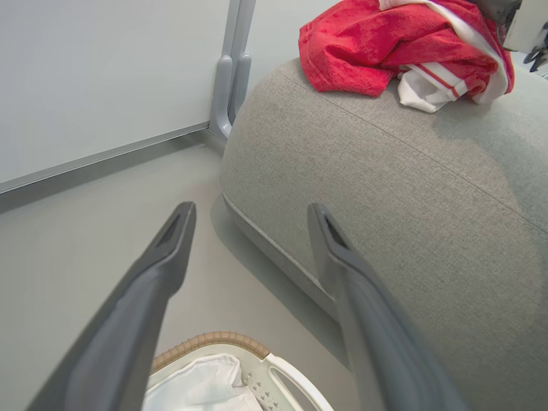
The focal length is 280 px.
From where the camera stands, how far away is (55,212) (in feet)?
1.536

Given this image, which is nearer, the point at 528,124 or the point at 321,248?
the point at 321,248

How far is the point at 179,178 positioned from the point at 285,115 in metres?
0.367

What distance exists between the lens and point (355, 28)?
31.4 cm

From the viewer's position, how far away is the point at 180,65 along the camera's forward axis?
0.528 meters

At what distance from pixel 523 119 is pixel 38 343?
0.690 metres

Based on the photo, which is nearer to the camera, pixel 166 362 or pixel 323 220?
pixel 323 220

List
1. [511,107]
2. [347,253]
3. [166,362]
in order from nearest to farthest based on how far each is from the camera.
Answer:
[347,253]
[166,362]
[511,107]

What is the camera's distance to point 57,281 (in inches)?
15.47

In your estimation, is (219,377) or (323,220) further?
(219,377)

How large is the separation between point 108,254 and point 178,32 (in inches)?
16.55

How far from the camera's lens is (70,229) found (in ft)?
1.493

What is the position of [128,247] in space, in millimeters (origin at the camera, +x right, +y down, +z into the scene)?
(-256, 75, 469)

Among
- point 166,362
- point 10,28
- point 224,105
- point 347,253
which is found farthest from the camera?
point 224,105

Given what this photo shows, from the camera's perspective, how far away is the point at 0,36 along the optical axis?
0.288 m

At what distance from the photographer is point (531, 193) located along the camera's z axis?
0.271 metres

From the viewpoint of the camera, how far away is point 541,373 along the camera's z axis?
271mm

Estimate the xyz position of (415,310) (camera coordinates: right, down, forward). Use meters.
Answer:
(0.154, 0.115, 0.322)

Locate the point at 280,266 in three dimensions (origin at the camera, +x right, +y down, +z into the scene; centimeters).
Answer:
(1.1, 9.8, 45.6)

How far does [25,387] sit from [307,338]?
0.394 m

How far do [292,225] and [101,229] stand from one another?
0.352 metres

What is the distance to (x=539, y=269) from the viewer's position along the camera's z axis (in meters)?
0.257

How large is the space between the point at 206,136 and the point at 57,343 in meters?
0.579
